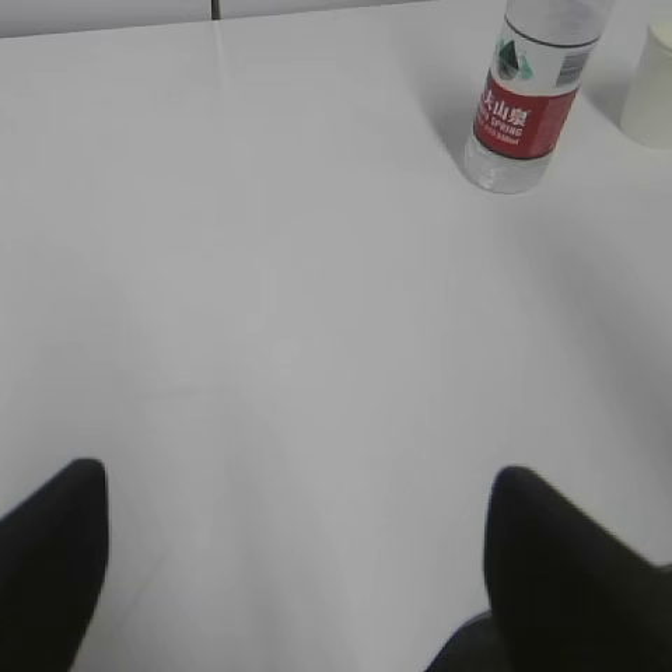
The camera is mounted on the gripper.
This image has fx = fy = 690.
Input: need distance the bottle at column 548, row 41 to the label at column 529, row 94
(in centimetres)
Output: 3.2 cm
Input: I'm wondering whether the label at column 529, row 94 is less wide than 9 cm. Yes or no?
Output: Yes
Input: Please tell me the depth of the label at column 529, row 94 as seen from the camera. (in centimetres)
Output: 41.1 cm
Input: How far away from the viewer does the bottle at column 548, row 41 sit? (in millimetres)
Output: 387 mm
